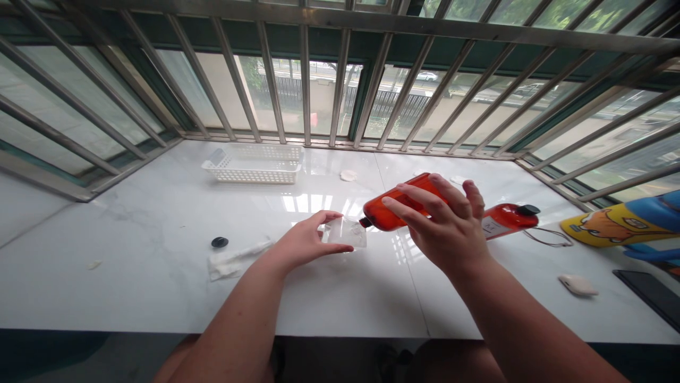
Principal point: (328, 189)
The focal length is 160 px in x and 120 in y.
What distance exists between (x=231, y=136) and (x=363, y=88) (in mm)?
531

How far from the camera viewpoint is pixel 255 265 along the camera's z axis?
0.25m

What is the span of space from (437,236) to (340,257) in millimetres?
217

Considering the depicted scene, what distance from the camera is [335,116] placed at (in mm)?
565

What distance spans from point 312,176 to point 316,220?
0.60m

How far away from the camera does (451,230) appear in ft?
0.64

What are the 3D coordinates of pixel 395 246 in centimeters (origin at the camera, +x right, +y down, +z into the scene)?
(15.1, 17.1, 37.1)

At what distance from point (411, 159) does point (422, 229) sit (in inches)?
24.60

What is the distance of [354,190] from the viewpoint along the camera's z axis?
1127mm

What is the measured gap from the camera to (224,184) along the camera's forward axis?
49.6 cm

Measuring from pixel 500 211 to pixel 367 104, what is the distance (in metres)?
0.51

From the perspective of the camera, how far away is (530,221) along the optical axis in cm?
32.2

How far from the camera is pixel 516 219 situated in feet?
1.08

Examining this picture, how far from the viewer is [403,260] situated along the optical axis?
35.4cm

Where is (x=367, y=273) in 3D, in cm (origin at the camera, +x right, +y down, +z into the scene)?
(7.8, 22.6, 33.5)

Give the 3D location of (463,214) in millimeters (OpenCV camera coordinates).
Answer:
(161, 40, 196)

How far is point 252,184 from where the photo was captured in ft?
1.65
